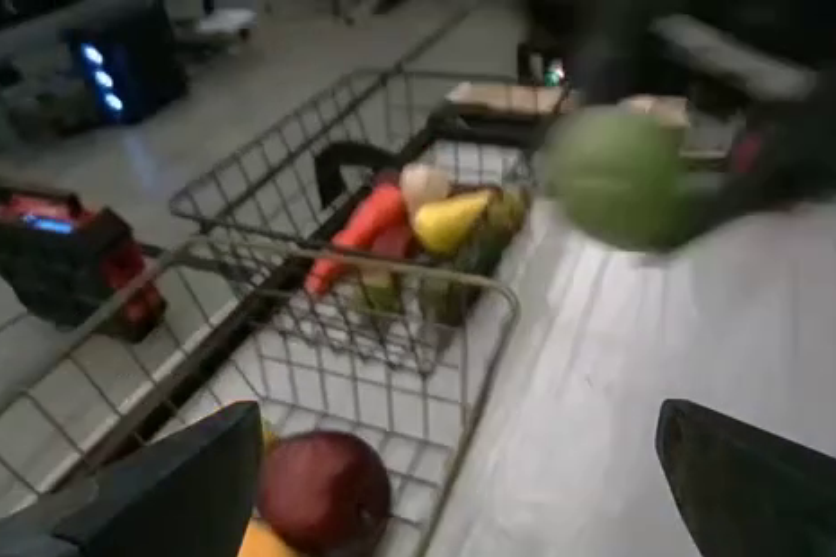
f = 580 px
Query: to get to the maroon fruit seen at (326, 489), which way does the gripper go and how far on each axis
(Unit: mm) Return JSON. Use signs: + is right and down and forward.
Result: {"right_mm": -52, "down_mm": 123, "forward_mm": 154}
